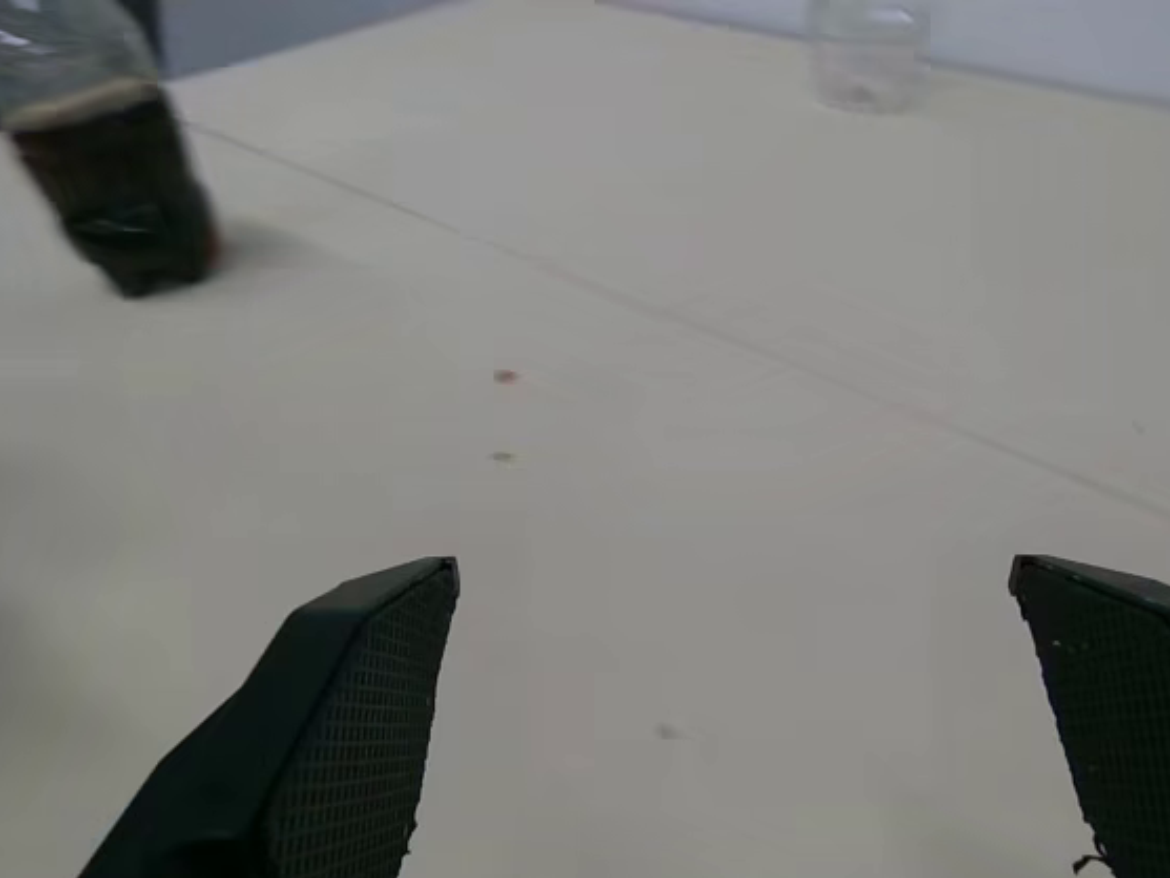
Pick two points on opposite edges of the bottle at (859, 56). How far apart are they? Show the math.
Physical size ≈ 6.9 cm
Opposite edges: (811, 56), (925, 56)
Apparent size = 925 - 811 = 114 px
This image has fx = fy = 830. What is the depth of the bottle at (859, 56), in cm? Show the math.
Distance = focal length * physical size / apparent size = 830 * 6.9 / 114 = 50.2 cm
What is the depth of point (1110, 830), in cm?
8.2
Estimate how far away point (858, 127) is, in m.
0.518
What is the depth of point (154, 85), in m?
0.341
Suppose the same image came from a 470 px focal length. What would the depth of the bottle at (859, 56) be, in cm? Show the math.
Distance = focal length * physical size / apparent size = 470 * 6.9 / 114 = 28.4 cm
